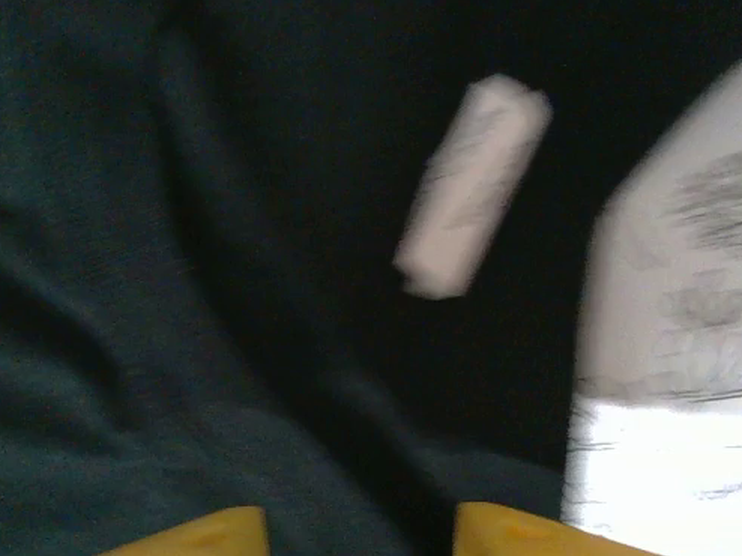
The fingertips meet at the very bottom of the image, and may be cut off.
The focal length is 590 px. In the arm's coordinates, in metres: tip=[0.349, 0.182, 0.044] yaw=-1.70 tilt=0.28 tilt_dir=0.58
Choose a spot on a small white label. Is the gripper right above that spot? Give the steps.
Small white label: at (478, 166)
Where the gripper would land: (386, 447)
Gap right in the image ≈ 0.017 m
Gap up in the image ≈ 0.057 m
Image right, in the arm's axes = (cos(yaw), sin(yaw)) = (cos(-1.70), sin(-1.70)) = (-0.129, -0.992)
Image up, in the arm's axes = (-sin(yaw), cos(yaw)) = (0.992, -0.129)
Move = gap right * image right + gap up * image up = 0.017 * (-0.129, -0.992) + 0.057 * (0.992, -0.129) = (0.054, -0.024) m
Goal = tip + move = (0.349, 0.182) + (0.054, -0.024) = (0.403, 0.158) m
Length of the move = sqrt(0.054^2 + (-0.024)^2) = 0.059 m
Lined up (within 0.02 m)? 0.059 >= 0.02, so no
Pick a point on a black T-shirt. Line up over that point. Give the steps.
Black T-shirt: at (147, 160)
Where the gripper would land: (386, 447)
Gap right in the image ≈ -0.047 m
Gap up in the image ≈ 0.059 m
Image right, in the arm's axes = (cos(yaw), sin(yaw)) = (cos(-1.70), sin(-1.70)) = (-0.129, -0.992)
Image up, in the arm's axes = (-sin(yaw), cos(yaw)) = (0.992, -0.129)
Move = gap right * image right + gap up * image up = -0.047 * (-0.129, -0.992) + 0.059 * (0.992, -0.129) = (0.065, 0.039) m
Goal = tip + move = (0.349, 0.182) + (0.065, 0.039) = (0.414, 0.221) m
Length of the move = sqrt(0.065^2 + 0.039^2) = 0.076 m
Lined up to begin with (within 0.02 m)? 0.076 >= 0.02, so no
